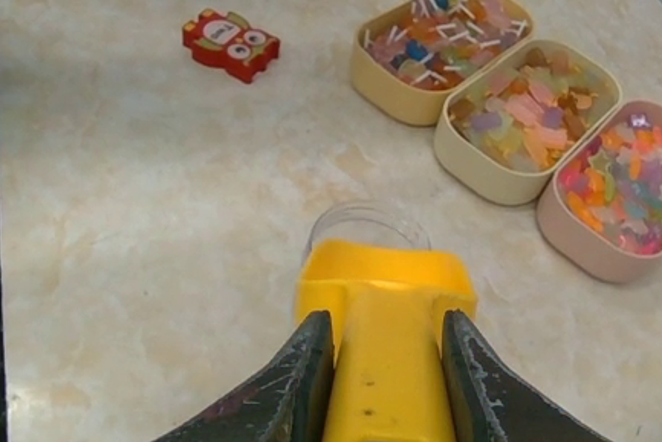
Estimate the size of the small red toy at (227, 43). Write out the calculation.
Physical size ≈ 7.3 cm
Edge pixels: (187, 23), (268, 63)
Size in the image = sqrt((268 - 187)^2 + (63 - 23)^2) = 90 px
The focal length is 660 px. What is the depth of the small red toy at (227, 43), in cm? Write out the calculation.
Depth = focal length * physical size / size in the image = 660 * 7.3 / 90 = 53.5 cm
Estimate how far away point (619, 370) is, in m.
0.46
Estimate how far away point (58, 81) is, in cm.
49.2
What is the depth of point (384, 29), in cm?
57.2
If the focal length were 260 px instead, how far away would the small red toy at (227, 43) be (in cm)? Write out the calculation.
Depth = focal length * physical size / size in the image = 260 * 7.3 / 90 = 21.1 cm
